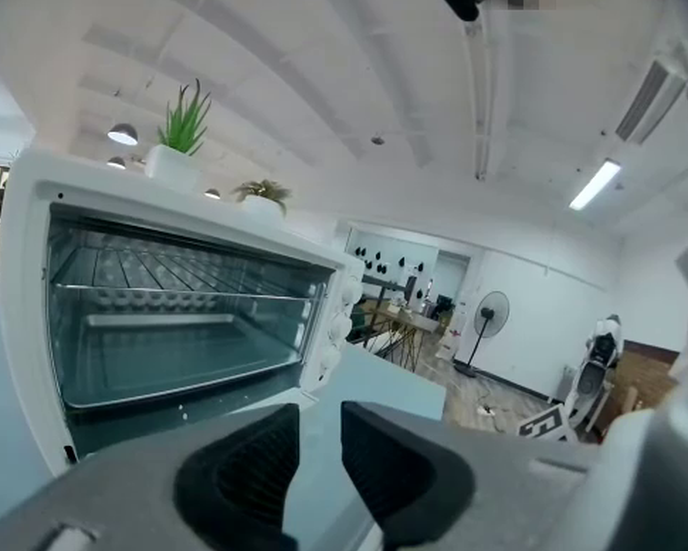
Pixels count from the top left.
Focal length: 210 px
> How far off is pixel <278, 117> from pixel <342, 266>?
A: 119 centimetres
B: 229 centimetres
C: 441 centimetres
D: 62 centimetres
C: 441 centimetres
> What's the distance from my viewpoint to pixel <185, 273>?
A: 34 centimetres
B: 64 centimetres
C: 119 centimetres
D: 18 centimetres
A: 34 centimetres
> As seen in the photo, which lies farther from the camera: pixel <440, 389> or pixel <278, 117>?
A: pixel <440, 389>
B: pixel <278, 117>
B: pixel <278, 117>
> between pixel <342, 266> and pixel <379, 129> which is further from camera
A: pixel <342, 266>
B: pixel <379, 129>
B: pixel <379, 129>
